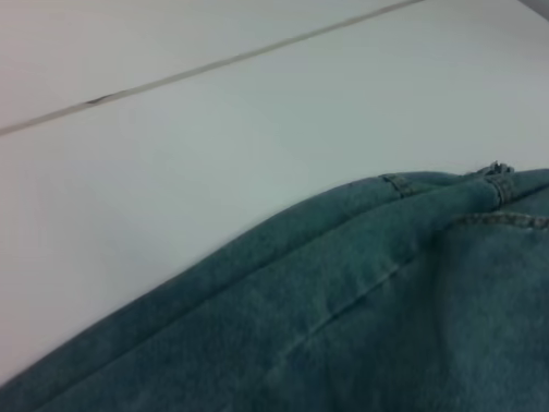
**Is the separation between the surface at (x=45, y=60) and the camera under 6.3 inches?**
No.

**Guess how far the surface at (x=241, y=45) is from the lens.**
~18.3 inches.

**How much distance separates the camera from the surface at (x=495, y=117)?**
~19.9 inches.

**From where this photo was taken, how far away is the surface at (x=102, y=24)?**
~16.9 inches.

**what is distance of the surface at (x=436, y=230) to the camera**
~14.7 inches.

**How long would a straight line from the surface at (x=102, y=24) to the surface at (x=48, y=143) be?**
~4.7 inches.

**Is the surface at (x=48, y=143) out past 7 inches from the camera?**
Yes.

